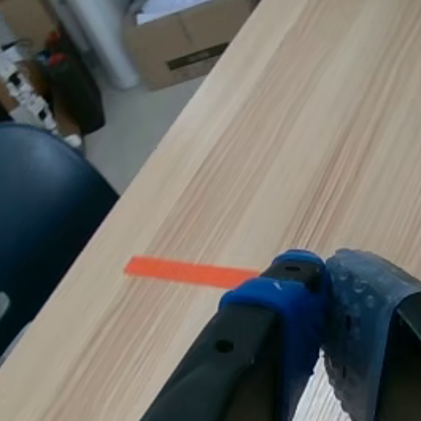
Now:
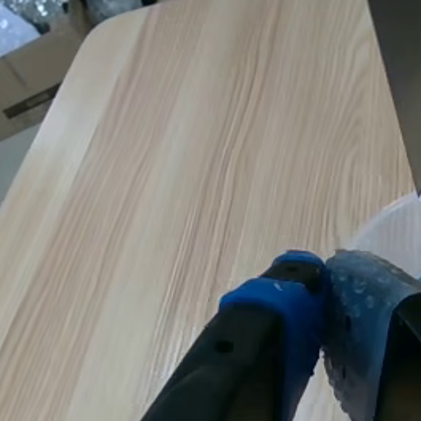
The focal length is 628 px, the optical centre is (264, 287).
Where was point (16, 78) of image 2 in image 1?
[184, 34]
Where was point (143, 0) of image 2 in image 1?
out of view
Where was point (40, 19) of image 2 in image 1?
out of view
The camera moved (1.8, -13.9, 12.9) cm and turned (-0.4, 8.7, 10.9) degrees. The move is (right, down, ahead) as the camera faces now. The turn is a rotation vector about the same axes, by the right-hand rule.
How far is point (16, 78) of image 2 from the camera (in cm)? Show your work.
Match in image 1: (184, 34)
Lens distortion: small
Corrected for the turn = (184, 34) rotated by (0.4, -8.7, -10.9) degrees = (35, 49)
Parallax in y = 49 − 78 = -29 px
Pixels from centre = 49 − 287 = -238 px
Depth = (focal length × move down − pixels from centre × move ahead) ÷ parallax = (628 × (-13.9) − (-238) × 12.9) ÷ (-29) = (-8729.2 − (-3070.2)) ÷ (-29) = -5659 ÷ (-29) = 195.1 cm
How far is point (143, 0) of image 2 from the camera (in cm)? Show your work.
Match in image 1: out of view, so can't triangulate
Estimated depth ≈ 210.7 cm
